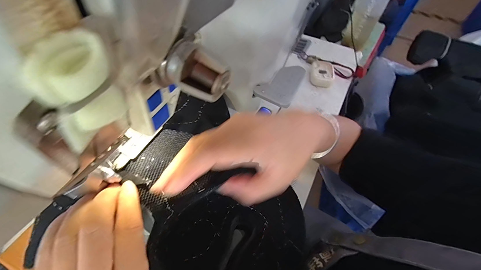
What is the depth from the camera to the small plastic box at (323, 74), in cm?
55.0
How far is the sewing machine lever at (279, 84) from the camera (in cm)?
41.3
